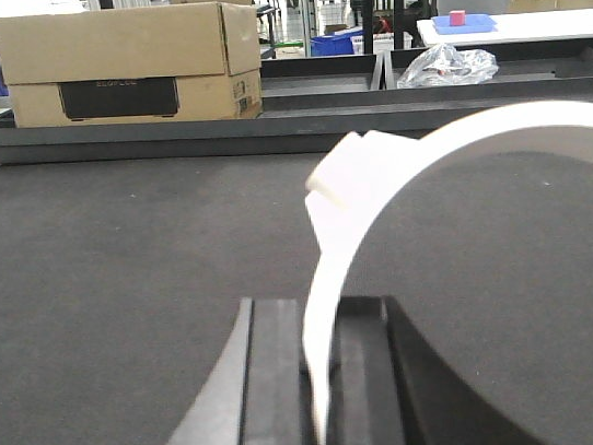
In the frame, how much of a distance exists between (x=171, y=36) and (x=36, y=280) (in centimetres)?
50.0

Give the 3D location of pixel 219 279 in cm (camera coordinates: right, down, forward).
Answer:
(-9.6, 7.1, 69.2)

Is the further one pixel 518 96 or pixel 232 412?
pixel 518 96

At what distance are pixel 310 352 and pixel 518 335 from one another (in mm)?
513

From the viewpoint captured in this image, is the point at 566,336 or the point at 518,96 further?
the point at 518,96

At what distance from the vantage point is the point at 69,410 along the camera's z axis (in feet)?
1.708

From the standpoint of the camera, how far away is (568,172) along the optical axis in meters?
0.853

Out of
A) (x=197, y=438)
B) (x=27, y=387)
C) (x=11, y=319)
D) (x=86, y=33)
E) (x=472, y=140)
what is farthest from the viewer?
(x=86, y=33)

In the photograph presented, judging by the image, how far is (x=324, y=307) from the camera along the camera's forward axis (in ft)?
0.332

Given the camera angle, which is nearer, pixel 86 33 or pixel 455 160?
pixel 455 160

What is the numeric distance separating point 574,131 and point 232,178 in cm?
86.9

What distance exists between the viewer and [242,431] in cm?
7.9

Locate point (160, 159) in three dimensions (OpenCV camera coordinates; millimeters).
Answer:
(-270, -126, 1092)

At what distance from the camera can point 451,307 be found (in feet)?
1.936

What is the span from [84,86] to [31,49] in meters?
0.112

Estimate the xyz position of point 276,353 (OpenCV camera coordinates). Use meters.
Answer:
(-0.003, 0.022, 0.092)

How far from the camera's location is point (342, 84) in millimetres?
1671

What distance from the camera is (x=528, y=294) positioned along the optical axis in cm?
59.8

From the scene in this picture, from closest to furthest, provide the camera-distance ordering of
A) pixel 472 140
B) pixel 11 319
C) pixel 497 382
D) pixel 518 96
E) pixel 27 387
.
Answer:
pixel 472 140, pixel 497 382, pixel 27 387, pixel 11 319, pixel 518 96

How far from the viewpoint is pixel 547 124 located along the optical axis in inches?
4.56

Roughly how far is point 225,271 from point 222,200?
0.711ft

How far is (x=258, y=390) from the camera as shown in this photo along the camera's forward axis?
86 millimetres

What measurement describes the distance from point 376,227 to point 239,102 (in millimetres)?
456
